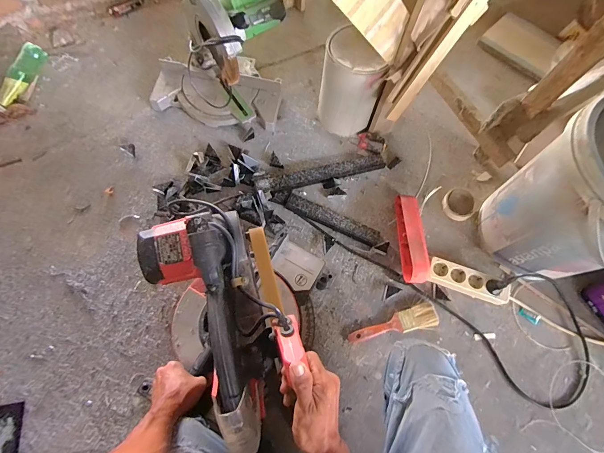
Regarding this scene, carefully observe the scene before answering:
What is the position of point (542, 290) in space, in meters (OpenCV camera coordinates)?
(0.603, 0.162, 0.809)

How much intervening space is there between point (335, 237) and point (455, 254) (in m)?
0.317

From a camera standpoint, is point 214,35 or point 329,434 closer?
point 329,434

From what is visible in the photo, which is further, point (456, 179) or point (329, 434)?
point (456, 179)

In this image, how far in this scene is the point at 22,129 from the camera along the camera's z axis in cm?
88.7

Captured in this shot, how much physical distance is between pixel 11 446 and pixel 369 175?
3.271ft

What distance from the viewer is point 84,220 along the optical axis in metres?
0.827

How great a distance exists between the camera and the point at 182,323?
26.77 inches

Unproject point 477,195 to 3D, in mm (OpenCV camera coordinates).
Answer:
(496, -86, 911)

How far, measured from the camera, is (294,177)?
88.6 centimetres

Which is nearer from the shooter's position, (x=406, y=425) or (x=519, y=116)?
(x=406, y=425)

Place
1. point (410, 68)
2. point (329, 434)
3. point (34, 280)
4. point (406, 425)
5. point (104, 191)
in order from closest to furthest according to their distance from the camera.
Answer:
point (329, 434)
point (406, 425)
point (410, 68)
point (34, 280)
point (104, 191)

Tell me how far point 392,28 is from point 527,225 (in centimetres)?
50.2

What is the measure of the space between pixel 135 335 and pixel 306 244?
452mm

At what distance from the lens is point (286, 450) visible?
680 millimetres

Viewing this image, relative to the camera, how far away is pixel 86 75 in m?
0.970

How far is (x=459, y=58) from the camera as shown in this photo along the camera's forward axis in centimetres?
108.1

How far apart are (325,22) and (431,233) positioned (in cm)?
79.3

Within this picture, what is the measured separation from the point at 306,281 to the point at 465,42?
99.6cm

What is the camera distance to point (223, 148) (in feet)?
2.988

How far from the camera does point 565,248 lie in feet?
2.155

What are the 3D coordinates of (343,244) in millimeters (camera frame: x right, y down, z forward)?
(109, 46, 841)

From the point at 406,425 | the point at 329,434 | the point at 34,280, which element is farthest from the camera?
the point at 34,280
